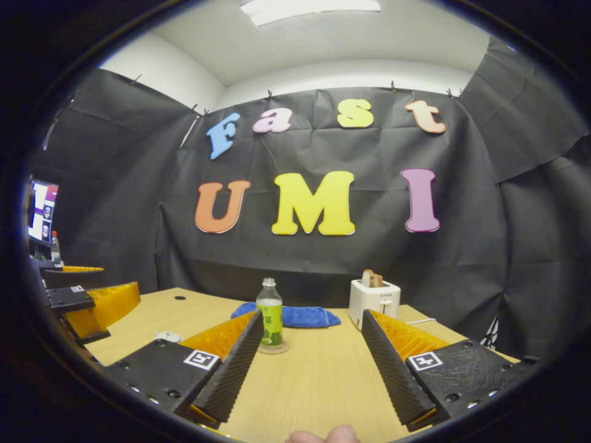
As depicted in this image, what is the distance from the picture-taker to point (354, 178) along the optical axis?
81.1 cm

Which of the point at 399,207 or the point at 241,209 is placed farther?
the point at 241,209

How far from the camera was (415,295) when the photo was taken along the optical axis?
645mm

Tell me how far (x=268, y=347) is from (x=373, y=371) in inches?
10.25

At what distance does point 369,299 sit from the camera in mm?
488

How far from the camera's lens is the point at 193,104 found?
126.2 cm

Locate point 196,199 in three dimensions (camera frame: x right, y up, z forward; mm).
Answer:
(-558, 140, 1003)

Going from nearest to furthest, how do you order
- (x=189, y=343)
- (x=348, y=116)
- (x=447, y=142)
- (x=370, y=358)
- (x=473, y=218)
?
1. (x=189, y=343)
2. (x=370, y=358)
3. (x=473, y=218)
4. (x=447, y=142)
5. (x=348, y=116)

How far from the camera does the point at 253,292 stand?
2.635 ft

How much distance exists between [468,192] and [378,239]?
515 millimetres

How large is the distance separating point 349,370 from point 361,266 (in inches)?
18.88

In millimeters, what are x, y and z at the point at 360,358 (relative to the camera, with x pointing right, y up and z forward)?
(144, -371, 341)

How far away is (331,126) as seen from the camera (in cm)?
94.5

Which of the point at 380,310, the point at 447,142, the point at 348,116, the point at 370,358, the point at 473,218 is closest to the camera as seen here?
the point at 370,358

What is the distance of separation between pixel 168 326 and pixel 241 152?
3.288 feet

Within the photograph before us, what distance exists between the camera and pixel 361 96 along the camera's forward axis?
96.4 centimetres

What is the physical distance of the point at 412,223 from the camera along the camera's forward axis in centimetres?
67.7

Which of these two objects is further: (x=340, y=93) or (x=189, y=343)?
(x=340, y=93)

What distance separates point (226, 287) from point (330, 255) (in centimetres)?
51.5

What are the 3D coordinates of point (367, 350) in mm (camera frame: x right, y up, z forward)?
(176, -378, 378)

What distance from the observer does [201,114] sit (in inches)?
51.63

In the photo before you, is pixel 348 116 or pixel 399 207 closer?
pixel 399 207

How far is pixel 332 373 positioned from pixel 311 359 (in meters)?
0.08
